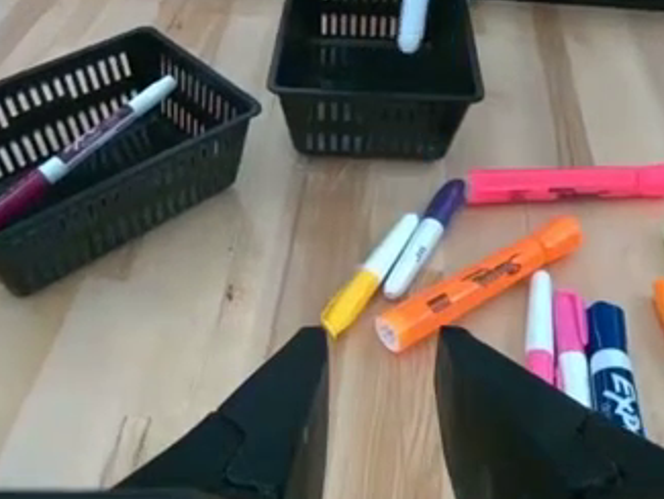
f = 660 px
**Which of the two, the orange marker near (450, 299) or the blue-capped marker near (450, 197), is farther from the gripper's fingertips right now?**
blue-capped marker

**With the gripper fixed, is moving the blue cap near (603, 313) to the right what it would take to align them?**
No

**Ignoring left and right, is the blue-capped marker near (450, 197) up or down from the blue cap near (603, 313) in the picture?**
up

